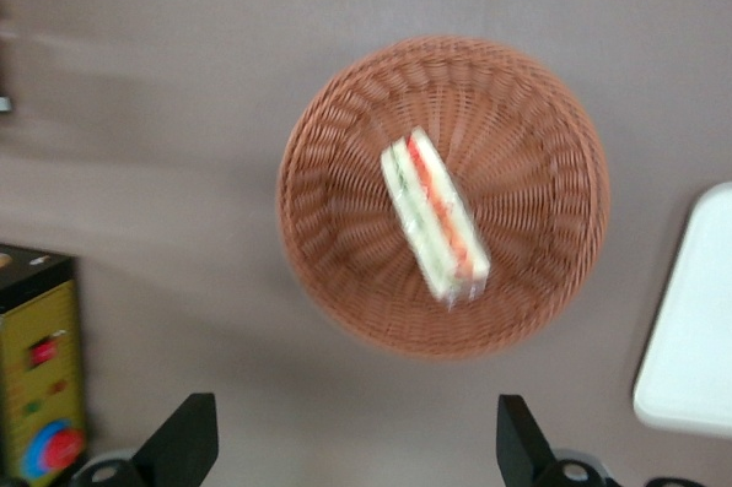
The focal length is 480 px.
From the camera's view, the reddish-brown wicker basket at (332, 133) is located, with respect to the hand, on the left.
In the image, the sideways direction toward the pale triangular sandwich wedge for the gripper is right.
In image terms, the vertical direction the pale triangular sandwich wedge must move to reach the reddish-brown wicker basket at (332, 133) is up.
